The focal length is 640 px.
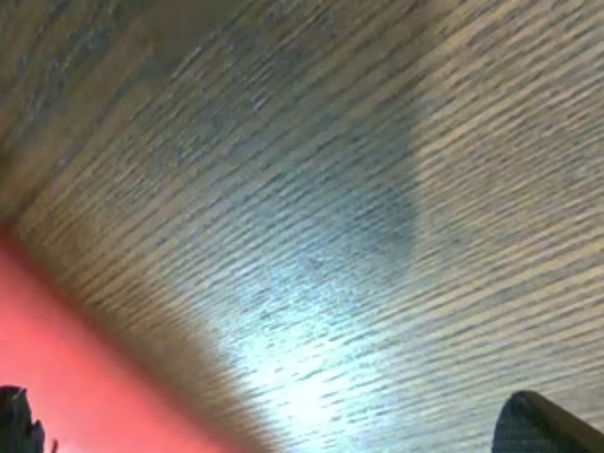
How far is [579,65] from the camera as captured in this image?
0.093 meters

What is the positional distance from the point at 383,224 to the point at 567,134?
0.036 m

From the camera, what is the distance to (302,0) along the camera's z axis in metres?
0.098

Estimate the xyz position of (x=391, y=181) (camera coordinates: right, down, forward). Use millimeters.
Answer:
(16, -8, 114)

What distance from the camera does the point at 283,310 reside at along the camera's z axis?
0.144 meters

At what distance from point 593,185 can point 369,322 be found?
54 millimetres

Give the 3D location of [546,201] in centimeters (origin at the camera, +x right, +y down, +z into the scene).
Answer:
(4.0, -0.4, 10.8)

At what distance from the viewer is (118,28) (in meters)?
0.111

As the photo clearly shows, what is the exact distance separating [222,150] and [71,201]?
0.145 feet

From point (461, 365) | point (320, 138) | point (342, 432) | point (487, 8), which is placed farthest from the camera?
point (342, 432)

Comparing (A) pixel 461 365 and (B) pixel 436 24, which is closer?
(B) pixel 436 24

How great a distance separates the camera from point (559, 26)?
0.090 m

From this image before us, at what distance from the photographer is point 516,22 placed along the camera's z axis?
0.300 feet

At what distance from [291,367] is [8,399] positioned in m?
0.080

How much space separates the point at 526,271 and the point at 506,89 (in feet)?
0.119

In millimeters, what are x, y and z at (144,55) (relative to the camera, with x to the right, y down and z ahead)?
(-29, -31, 113)

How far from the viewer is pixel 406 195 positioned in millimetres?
115

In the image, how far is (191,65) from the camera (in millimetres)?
112

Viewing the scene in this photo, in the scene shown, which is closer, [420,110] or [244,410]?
[420,110]

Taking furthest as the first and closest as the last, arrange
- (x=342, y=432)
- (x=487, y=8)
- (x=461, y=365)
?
1. (x=342, y=432)
2. (x=461, y=365)
3. (x=487, y=8)

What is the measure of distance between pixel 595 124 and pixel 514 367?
0.057 m

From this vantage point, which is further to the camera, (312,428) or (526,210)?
(312,428)

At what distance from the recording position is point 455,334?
0.133 m
